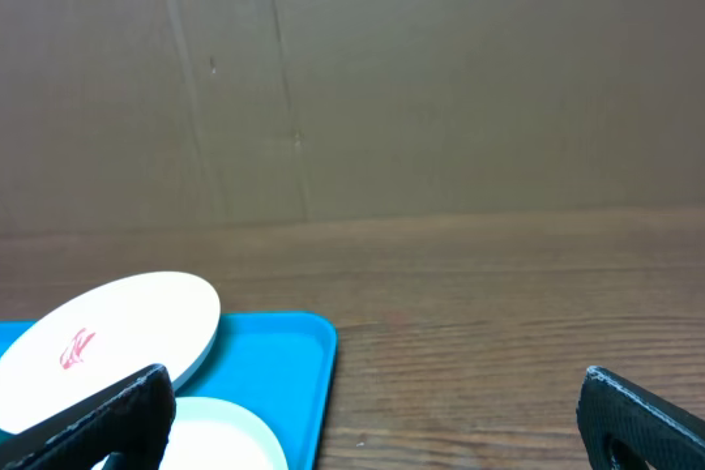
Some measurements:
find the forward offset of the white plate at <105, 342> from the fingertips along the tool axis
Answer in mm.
Close to 248 mm.
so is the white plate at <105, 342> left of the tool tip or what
Yes
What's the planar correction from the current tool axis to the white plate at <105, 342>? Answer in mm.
It's 258 mm left and 190 mm down in the gripper's frame.
